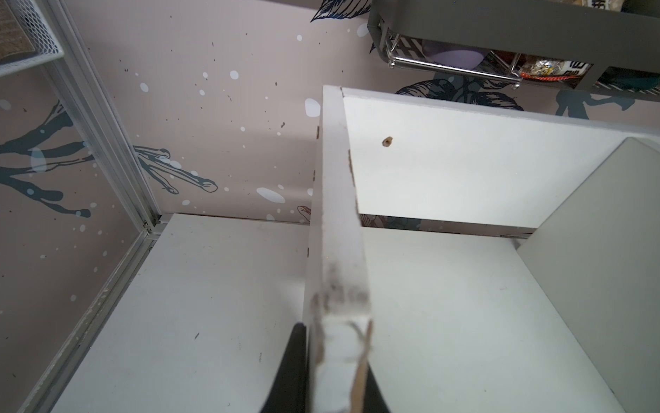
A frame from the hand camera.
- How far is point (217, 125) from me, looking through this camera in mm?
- It's roughly 424 mm from the lens.
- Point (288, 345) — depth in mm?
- 79 mm from the camera.
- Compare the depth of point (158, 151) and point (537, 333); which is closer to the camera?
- Point (537, 333) is nearer the lens.
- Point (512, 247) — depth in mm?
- 239 mm, roughly.
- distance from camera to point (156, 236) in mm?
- Around 501 mm.
